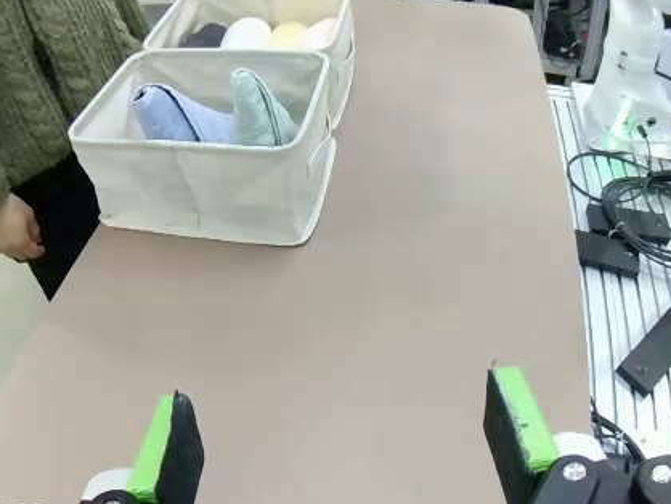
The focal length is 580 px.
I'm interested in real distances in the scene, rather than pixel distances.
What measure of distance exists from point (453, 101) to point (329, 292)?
1.381 feet

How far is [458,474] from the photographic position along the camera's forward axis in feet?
1.602

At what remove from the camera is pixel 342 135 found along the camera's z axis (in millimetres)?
820

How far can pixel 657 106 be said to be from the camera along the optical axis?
3.249ft

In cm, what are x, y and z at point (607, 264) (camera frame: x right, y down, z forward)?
(41.7, 2.1, 82.5)

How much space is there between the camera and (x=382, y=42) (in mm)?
1016

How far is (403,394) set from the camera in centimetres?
54.6

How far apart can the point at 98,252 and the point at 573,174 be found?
2.638 ft

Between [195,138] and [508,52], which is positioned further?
[508,52]

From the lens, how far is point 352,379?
55.8 centimetres

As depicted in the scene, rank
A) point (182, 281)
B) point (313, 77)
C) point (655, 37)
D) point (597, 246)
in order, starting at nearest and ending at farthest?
point (182, 281)
point (313, 77)
point (597, 246)
point (655, 37)

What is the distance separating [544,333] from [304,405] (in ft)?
0.862

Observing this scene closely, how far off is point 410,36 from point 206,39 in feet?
1.260

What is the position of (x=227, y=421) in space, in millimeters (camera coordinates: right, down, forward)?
(-100, 160, 525)

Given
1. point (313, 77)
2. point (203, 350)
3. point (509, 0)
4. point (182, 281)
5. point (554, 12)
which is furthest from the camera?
point (509, 0)

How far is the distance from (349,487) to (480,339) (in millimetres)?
206

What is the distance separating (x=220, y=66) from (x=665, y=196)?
2.591 ft

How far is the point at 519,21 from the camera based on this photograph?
109.1 centimetres

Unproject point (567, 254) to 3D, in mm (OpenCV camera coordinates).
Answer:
(279, 4, 663)

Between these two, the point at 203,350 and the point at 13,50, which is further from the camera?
the point at 13,50

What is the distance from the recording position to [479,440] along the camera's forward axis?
0.510m

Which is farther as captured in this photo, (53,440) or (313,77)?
(313,77)

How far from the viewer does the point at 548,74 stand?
268.5 cm
